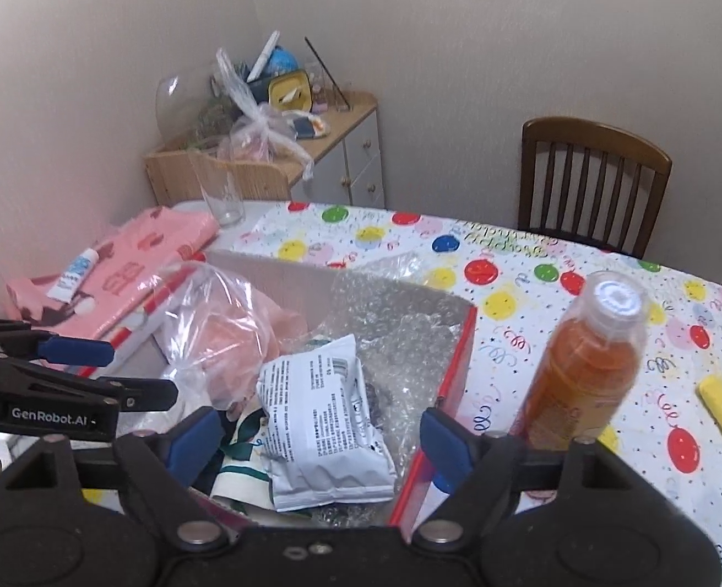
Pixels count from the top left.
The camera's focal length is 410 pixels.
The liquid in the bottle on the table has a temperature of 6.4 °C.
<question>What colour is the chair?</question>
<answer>The chair is brown.</answer>
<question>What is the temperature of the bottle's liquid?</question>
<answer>The liquid in the bottle is at 6.4 °C.</answer>
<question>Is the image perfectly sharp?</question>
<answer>No, it's slightly soft.</answer>
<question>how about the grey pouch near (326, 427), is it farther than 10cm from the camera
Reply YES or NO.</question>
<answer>YES</answer>
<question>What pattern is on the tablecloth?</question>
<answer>The tablecloth has colourful balloons and curly streamers on a white background.</answer>
